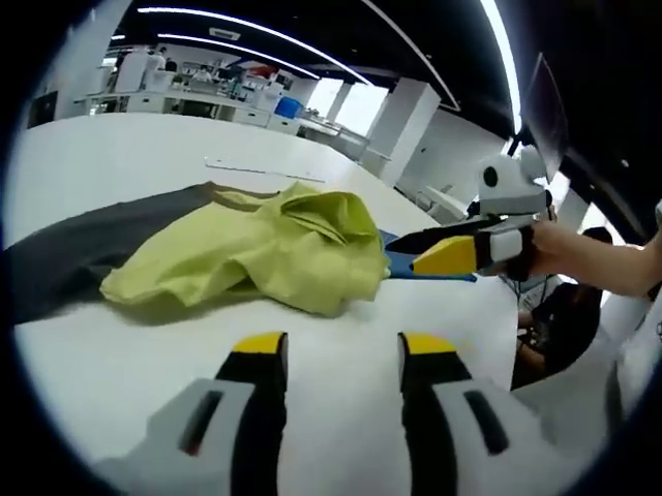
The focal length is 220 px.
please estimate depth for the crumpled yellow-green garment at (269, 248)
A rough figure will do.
0.19 meters
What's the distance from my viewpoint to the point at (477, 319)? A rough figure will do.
0.31 meters
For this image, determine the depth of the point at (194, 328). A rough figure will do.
0.12 meters
